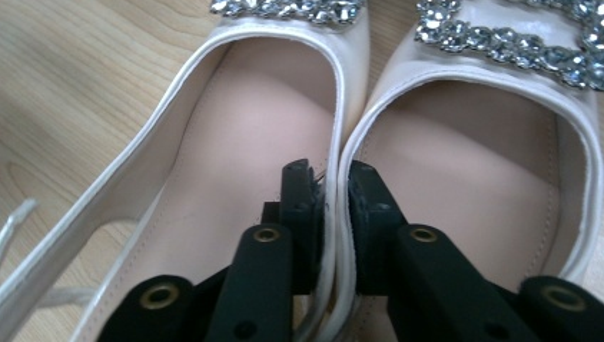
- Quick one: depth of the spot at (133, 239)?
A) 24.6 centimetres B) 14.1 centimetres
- B) 14.1 centimetres
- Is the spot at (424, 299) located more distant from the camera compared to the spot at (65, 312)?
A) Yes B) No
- B) No
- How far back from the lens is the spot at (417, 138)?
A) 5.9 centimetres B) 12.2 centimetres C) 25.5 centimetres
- B) 12.2 centimetres
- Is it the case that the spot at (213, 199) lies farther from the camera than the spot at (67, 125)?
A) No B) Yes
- A) No
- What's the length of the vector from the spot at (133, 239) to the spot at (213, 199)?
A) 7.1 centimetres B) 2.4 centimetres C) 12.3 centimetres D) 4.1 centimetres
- D) 4.1 centimetres
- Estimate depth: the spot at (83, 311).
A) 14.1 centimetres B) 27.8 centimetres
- A) 14.1 centimetres
